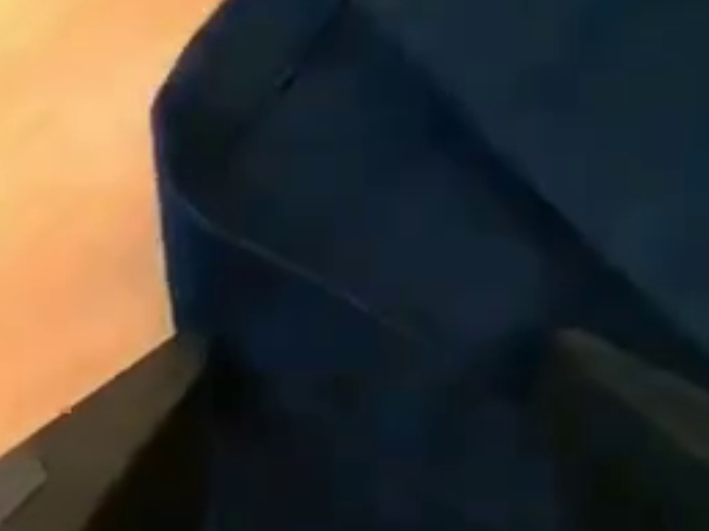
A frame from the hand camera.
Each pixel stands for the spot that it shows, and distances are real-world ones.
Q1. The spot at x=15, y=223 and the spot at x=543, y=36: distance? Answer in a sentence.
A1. The segment joining the spot at x=15, y=223 and the spot at x=543, y=36 has a length of 7.3 cm.

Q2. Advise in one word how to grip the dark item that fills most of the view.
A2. Gently

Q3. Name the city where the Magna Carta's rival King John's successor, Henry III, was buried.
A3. Henry III was buried in Westminster Abbey, in what is now London.

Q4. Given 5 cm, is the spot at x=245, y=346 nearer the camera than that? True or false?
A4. False

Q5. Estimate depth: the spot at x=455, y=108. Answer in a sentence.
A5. Relative to the camera, the spot at x=455, y=108 sits at a depth of 10.9 cm.

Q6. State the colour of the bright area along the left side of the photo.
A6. It is a warm, pale orange.

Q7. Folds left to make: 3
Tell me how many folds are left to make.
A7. 3 folds.

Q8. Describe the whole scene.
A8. A dark navy item with folds or edges fills most of the blurry close-up view. A bright, pale orange surface shows at the left, and dull grey-brown shapes that may be gripper fingers reach in from the lower corners.

